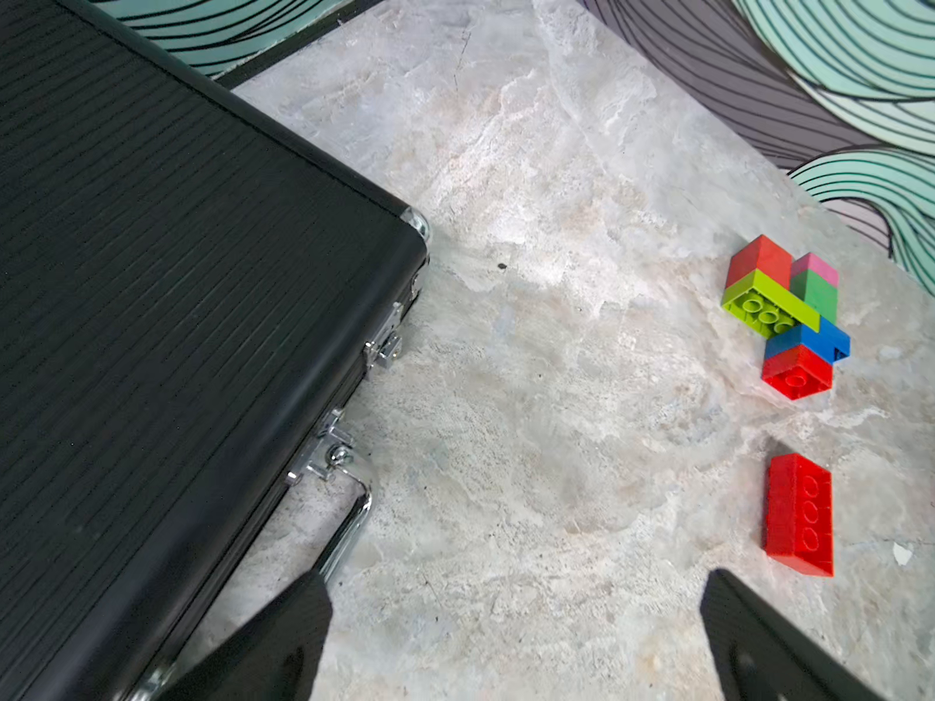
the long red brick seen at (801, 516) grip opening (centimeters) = 4.4
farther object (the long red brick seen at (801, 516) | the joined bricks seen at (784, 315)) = joined bricks
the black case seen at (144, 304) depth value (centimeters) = 13.3
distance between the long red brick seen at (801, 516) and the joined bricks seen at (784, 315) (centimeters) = 14.3
